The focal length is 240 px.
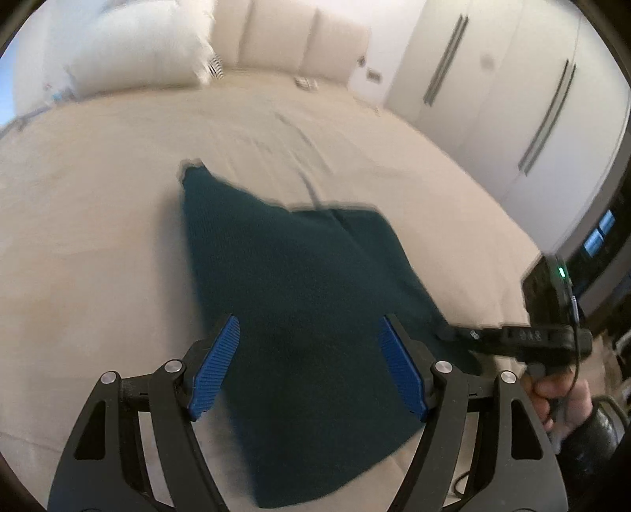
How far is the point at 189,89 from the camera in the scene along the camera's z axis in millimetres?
647

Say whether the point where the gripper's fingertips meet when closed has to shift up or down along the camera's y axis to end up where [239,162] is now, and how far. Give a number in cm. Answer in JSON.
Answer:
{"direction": "up", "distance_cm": 18.3}

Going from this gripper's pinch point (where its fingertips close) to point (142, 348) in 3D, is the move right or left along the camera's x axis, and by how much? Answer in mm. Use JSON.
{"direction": "left", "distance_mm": 120}

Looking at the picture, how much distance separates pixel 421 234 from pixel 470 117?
2.08m

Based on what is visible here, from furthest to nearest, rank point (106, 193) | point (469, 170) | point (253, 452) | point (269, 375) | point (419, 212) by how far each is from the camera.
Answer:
point (469, 170), point (419, 212), point (106, 193), point (269, 375), point (253, 452)

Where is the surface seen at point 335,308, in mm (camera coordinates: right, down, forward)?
(22, 42, 195)

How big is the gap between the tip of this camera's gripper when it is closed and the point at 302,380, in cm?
5.7

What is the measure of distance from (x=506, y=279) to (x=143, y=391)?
0.52 meters

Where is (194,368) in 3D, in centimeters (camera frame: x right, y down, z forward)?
(-4.0, 4.0, 7.3)

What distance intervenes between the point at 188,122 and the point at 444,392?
0.59 metres

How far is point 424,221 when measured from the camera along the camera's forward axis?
0.38m

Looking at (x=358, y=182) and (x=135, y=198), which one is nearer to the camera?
(x=135, y=198)

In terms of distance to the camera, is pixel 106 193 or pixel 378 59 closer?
pixel 106 193

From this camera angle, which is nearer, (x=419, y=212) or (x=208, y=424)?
(x=208, y=424)

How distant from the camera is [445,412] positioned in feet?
0.17

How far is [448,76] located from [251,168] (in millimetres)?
2402

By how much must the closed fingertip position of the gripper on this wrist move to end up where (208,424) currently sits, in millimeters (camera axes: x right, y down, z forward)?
(-63, 71, -13)

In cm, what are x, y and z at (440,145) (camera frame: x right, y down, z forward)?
(123.8, -104.8, 189.0)

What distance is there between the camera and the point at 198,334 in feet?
0.53

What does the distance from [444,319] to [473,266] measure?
0.17 meters

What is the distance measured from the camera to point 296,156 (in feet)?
1.36

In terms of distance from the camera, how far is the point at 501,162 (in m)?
1.42

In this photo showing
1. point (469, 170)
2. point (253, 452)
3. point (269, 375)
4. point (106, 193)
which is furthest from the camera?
point (469, 170)

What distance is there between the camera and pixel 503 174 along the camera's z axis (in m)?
1.44

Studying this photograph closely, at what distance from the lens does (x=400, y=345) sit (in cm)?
9.2

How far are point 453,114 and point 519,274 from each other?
6.656ft

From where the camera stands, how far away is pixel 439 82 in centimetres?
164.2
